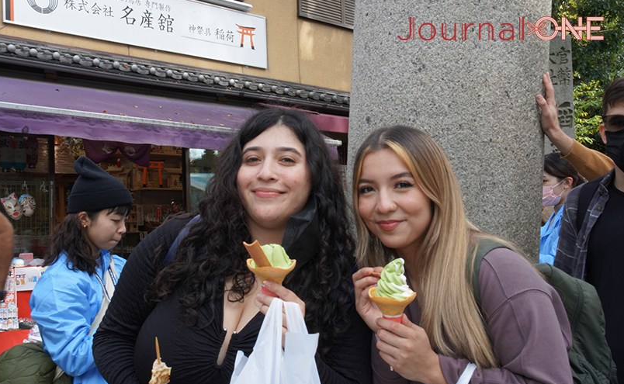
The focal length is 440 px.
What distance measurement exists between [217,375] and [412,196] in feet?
3.56

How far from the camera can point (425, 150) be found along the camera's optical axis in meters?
1.82

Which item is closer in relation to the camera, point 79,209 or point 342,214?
point 342,214

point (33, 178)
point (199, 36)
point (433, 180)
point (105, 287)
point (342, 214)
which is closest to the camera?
point (433, 180)

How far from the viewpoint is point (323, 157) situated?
2192 mm

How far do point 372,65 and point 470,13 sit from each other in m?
0.59

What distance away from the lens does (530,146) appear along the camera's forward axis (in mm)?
2463

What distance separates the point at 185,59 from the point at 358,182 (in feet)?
22.6

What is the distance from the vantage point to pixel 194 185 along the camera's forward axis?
8293 millimetres

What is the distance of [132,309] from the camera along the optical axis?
6.77 ft

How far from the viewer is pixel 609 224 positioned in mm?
2411

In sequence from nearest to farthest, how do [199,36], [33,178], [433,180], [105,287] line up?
1. [433,180]
2. [105,287]
3. [33,178]
4. [199,36]

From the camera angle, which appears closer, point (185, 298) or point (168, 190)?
point (185, 298)

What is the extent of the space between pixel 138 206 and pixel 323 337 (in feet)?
23.5

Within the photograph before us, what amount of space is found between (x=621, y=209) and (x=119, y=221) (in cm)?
331

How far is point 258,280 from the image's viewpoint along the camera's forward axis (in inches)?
81.7

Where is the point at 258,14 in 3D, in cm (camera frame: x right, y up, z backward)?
(-108, 355, -878)

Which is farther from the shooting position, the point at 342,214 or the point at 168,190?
the point at 168,190

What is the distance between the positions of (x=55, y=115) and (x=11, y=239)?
4.13 metres

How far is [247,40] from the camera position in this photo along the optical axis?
8610mm

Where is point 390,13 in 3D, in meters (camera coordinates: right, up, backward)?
(0.45, 1.02, -2.51)

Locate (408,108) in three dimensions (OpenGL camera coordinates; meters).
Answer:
(0.54, 0.46, -2.44)

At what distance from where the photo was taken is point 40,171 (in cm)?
677
